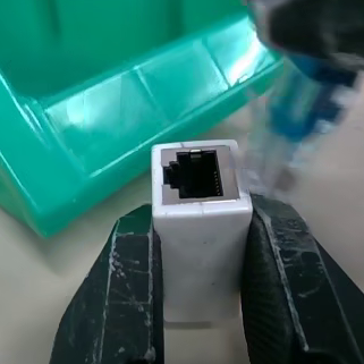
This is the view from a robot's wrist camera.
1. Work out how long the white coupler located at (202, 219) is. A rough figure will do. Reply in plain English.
It comes to about 4 cm.
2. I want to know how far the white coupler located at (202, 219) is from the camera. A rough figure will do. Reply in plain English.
About 8 cm from the camera.
